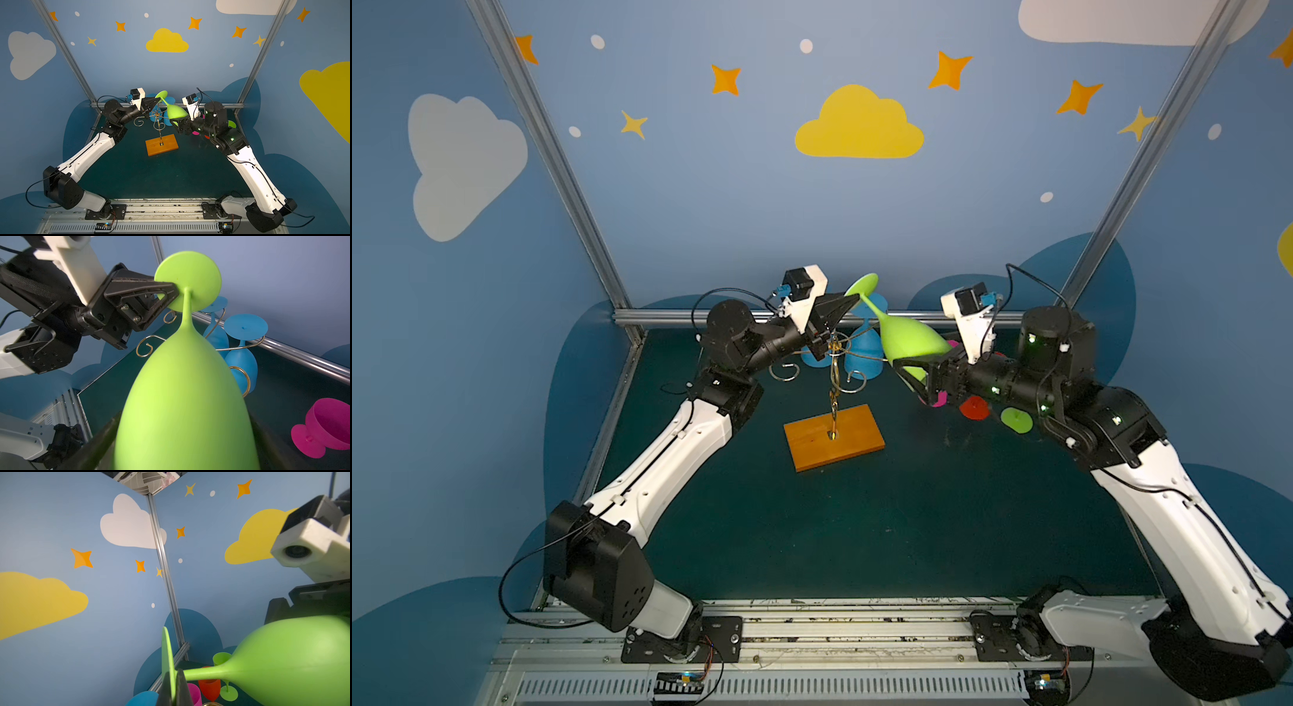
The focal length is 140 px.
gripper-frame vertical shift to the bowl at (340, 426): down by 0.219 m
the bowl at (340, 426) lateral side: right
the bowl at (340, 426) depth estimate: 0.310 m
